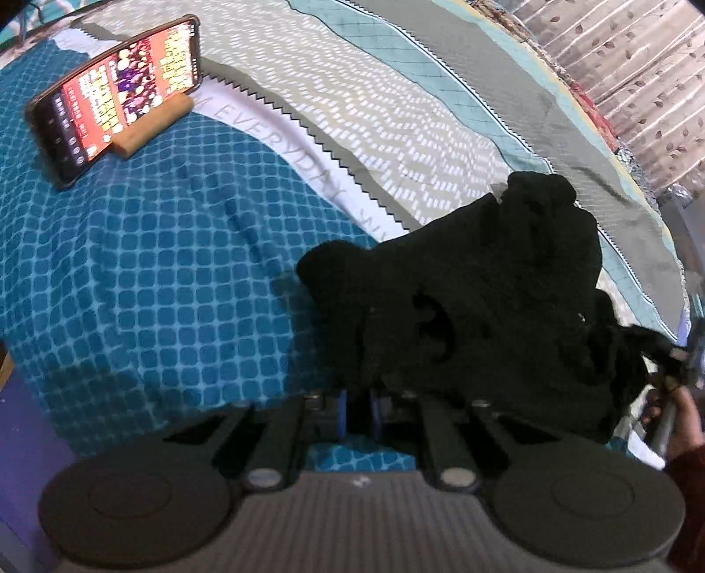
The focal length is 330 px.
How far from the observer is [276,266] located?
0.650 feet

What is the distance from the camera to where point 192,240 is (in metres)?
0.175

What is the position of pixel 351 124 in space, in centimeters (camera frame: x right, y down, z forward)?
(-1.0, -17.1, 28.1)

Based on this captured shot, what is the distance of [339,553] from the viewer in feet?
0.134

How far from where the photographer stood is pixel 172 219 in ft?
0.560

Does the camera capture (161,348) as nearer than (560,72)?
Yes

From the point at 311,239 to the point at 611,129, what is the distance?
3.217 ft

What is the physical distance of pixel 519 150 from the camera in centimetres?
45.9

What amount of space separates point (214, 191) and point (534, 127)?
56.0cm

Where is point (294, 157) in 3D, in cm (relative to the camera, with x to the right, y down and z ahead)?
(-5.2, -11.2, 23.1)

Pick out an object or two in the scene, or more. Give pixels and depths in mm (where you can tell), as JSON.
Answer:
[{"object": "phone", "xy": [118, 92], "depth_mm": 148}, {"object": "black pants", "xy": [476, 287]}, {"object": "curtain", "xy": [638, 79]}, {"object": "wooden stand", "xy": [154, 125], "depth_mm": 187}]

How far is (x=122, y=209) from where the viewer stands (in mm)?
150

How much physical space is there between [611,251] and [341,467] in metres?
0.660

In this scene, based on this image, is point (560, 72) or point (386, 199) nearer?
point (386, 199)

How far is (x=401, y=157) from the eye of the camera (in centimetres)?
30.1

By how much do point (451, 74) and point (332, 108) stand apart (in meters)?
0.290

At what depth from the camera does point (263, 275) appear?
0.194 m

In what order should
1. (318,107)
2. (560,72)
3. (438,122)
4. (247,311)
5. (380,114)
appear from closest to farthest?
(247,311) → (318,107) → (380,114) → (438,122) → (560,72)
